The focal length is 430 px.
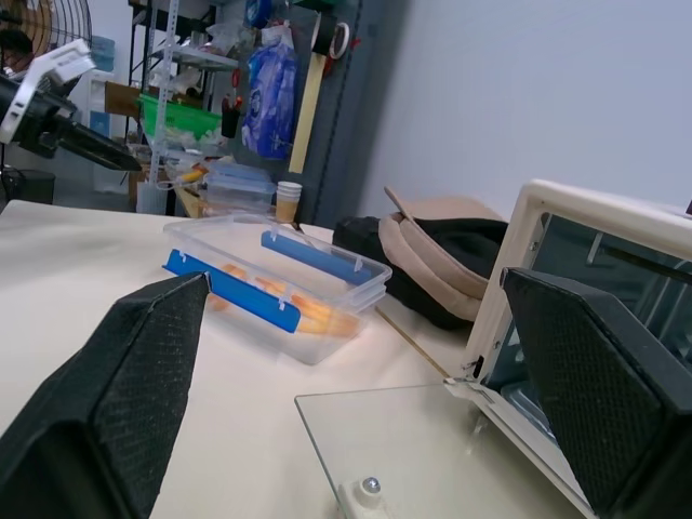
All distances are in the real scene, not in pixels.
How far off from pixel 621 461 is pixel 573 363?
16 mm

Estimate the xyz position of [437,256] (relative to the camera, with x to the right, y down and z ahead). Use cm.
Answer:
(10.4, -0.2, 45.4)

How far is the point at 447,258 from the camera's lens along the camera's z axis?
1.468 feet

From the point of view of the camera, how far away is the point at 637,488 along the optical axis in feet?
0.202

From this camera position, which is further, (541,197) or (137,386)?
(541,197)

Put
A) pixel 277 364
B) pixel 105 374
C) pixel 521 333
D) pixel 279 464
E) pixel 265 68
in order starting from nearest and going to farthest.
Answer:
pixel 105 374, pixel 521 333, pixel 279 464, pixel 277 364, pixel 265 68

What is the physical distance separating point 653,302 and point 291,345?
32.0cm

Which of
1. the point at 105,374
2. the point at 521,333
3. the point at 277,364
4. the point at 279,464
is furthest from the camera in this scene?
the point at 277,364

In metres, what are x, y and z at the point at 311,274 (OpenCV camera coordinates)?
(-0.031, 0.018, 0.483)

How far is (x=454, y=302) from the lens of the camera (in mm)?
442

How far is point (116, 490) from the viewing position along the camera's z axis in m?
0.060

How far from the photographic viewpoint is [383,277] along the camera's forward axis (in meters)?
0.423

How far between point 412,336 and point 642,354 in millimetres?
430

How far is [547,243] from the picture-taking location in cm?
30.1

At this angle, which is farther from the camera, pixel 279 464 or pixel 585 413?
pixel 279 464

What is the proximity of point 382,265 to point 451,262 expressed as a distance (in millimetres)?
72

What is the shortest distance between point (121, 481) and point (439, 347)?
0.437 metres

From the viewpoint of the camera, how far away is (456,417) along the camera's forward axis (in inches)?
13.88

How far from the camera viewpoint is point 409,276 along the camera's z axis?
51.7 centimetres

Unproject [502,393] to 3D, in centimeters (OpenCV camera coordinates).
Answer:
(12.6, 10.4, 32.8)

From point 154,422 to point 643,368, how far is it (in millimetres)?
76

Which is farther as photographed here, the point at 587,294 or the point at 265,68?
the point at 265,68

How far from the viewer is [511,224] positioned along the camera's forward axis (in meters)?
0.302
